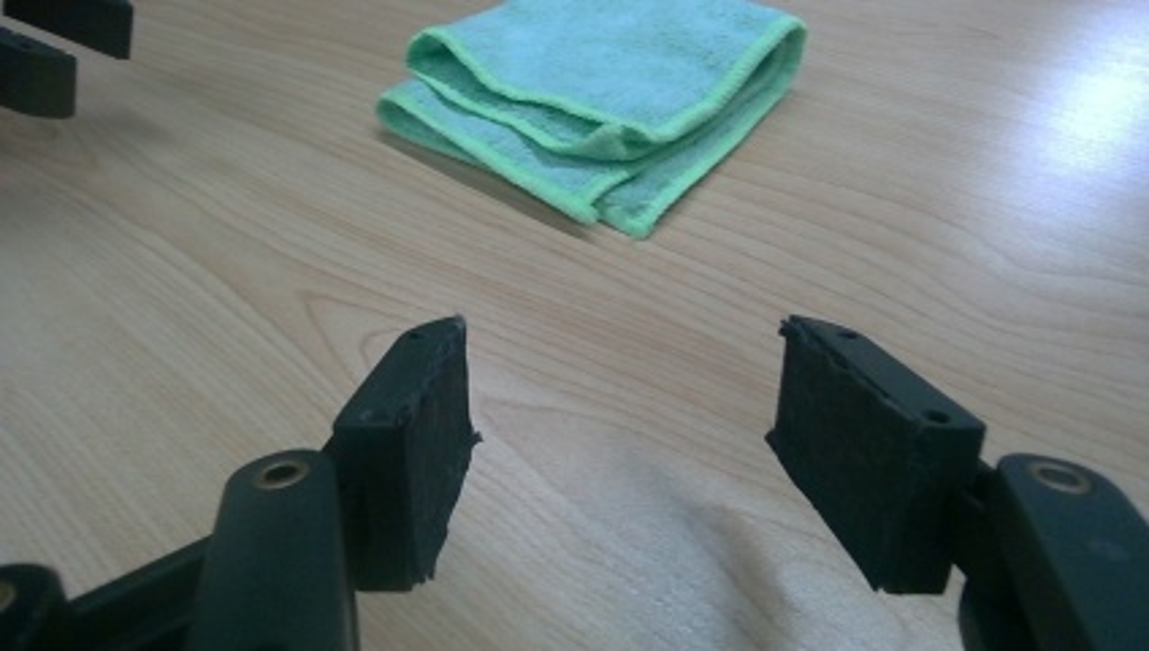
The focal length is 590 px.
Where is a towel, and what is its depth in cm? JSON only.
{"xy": [592, 96], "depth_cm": 20.3}
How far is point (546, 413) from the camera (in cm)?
14.7
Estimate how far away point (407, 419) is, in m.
0.06
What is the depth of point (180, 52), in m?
0.31
